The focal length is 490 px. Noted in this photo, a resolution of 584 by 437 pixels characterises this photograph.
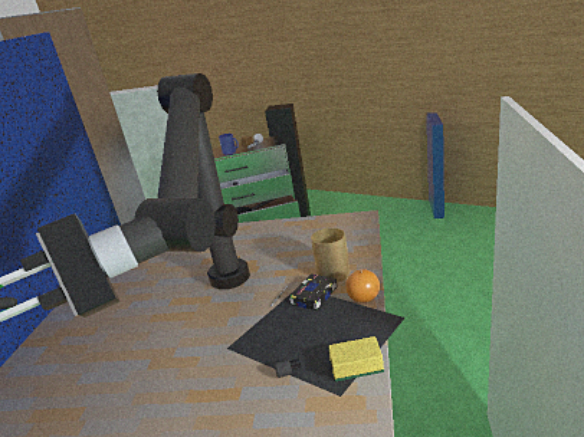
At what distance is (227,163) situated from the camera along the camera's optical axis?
113.51 inches

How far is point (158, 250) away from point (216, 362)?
1.167 ft

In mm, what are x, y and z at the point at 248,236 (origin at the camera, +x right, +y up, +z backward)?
(-128, -54, -1443)

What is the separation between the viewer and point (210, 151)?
1098mm

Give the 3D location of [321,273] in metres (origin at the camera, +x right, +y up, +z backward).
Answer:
(0.069, -0.131, -1.145)

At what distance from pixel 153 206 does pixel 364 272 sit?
1.647 feet

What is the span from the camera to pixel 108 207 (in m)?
1.551

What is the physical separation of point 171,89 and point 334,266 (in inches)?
20.16

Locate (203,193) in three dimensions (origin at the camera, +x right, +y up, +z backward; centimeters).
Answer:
(-19.7, 5.5, -111.4)

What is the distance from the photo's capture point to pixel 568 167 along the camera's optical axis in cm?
85.4

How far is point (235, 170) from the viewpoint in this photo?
2872mm

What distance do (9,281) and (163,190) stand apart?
233mm

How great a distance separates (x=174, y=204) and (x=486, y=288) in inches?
86.83

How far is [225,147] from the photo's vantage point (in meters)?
2.898

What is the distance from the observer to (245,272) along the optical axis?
3.949ft

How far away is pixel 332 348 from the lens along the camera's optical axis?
0.878 m

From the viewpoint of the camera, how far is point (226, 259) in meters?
1.183

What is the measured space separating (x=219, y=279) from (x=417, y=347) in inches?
52.68
